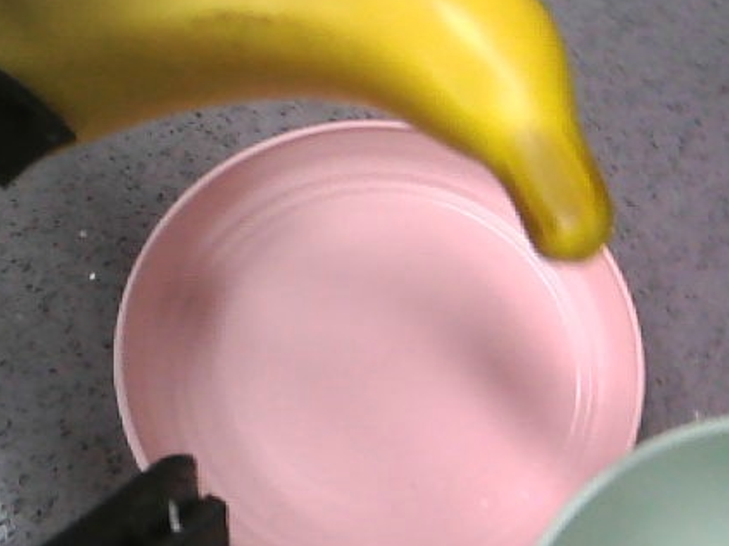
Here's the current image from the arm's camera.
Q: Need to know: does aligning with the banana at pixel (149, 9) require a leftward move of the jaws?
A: yes
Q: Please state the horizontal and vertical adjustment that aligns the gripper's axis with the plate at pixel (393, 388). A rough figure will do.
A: left: 4 cm, down: 9 cm
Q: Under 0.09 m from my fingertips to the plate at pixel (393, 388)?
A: no
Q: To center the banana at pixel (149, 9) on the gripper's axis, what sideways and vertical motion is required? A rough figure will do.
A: left: 7 cm, up: 6 cm
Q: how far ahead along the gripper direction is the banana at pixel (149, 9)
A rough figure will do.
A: around 8 cm
